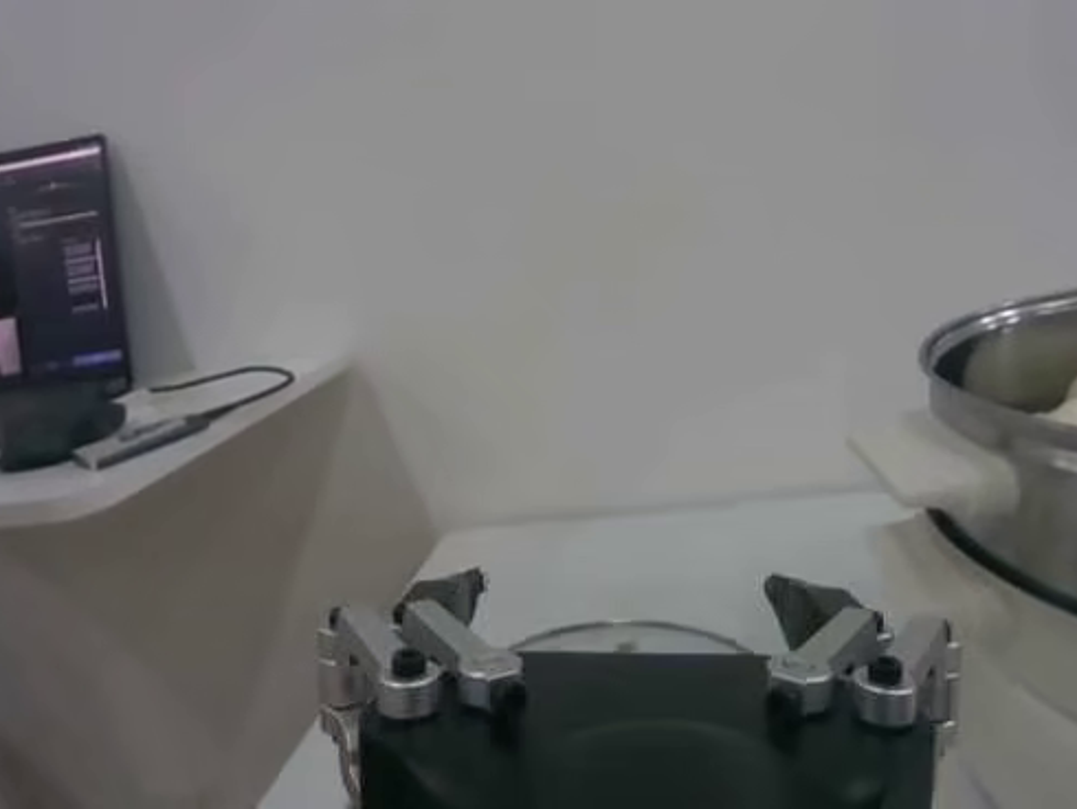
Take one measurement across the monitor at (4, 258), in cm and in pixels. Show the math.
Real size ≈ 24.0 cm
Edges: (0, 154), (11, 385)
Size in pixels = √((11 − 0)² + (385 − 154)²) = 231 px
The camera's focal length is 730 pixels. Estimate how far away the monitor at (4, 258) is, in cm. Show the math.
Distance = focal length × real size ÷ size in pixels = 730 × 24.0 ÷ 231 = 75.8 cm
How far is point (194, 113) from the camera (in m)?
0.714
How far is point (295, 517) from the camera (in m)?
0.819
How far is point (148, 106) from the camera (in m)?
0.719
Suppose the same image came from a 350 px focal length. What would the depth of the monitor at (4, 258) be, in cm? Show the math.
Distance = focal length × real size ÷ size in pixels = 350 × 24.0 ÷ 231 = 36.4 cm
